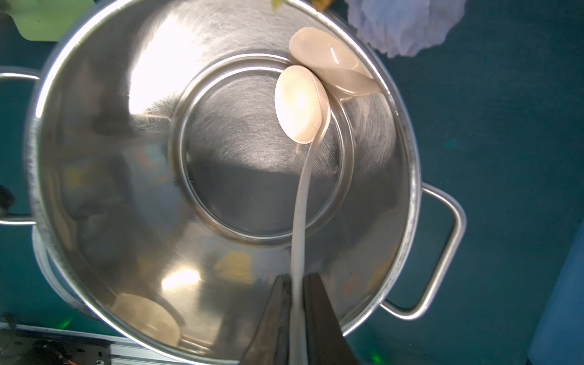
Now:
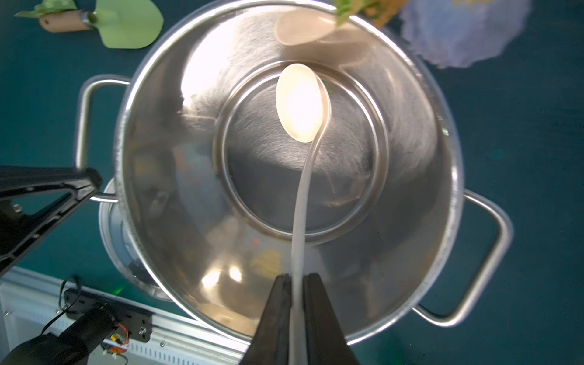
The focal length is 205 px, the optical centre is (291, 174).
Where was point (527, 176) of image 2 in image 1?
[476, 164]
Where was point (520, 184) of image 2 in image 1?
[471, 171]
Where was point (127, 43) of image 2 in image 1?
[54, 35]
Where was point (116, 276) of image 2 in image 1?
[62, 308]
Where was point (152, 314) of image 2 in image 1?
[111, 343]
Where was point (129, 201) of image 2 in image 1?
[52, 221]
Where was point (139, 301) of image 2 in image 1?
[93, 331]
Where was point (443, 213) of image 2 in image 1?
[403, 208]
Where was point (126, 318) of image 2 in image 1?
[78, 353]
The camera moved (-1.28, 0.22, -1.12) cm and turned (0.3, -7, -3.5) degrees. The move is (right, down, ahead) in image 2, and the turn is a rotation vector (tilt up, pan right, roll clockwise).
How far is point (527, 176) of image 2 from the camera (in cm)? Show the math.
Same point in image 1: (476, 164)
Lens distortion: small
Corrected for the turn = (476, 164) rotated by (-0.3, 7, 3.5) degrees = (528, 177)
Disparity in x = 528 - 527 = 1 px, too small to triangulate
Depth ~ 28.0 cm
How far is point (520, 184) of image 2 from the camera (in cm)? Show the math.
Same point in image 1: (471, 171)
Lens distortion: small
Corrected for the turn = (471, 171) rotated by (-0.3, 7, 3.5) degrees = (521, 185)
Disparity in x = 521 - 520 = 1 px, too small to triangulate
Depth ~ 28.3 cm
